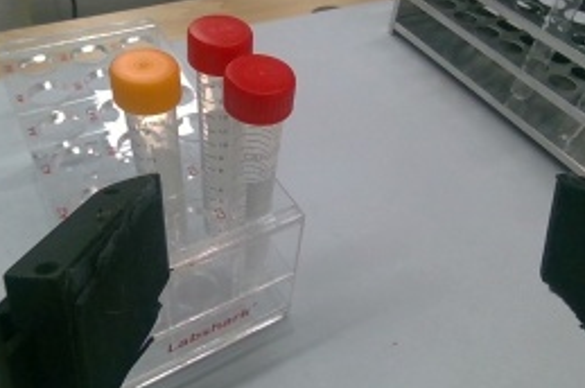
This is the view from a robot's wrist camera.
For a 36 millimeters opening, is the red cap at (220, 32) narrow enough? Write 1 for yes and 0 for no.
1
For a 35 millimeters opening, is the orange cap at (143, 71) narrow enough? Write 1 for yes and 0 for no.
1
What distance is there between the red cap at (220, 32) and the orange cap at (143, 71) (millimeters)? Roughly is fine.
27 millimeters
